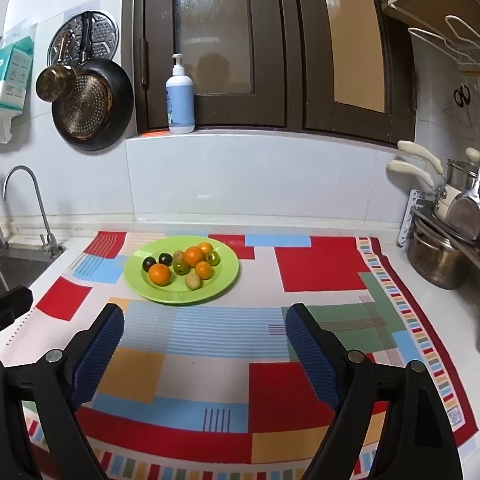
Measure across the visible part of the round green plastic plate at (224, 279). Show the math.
Actual size ≈ 21.7 cm
Opposite edges: (123, 270), (239, 270)
Size in the image = 239 − 123 = 116 px
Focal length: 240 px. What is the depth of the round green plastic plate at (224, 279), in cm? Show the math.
Distance from the camera = focal length × actual size / size in the image = 240 × 21.7 / 116 = 44.9 cm
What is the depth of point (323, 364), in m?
0.071
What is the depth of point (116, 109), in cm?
43.6
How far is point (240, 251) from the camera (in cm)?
52.9
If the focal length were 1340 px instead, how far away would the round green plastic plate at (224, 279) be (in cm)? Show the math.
Distance from the camera = focal length × actual size / size in the image = 1340 × 21.7 / 116 = 250.7 cm
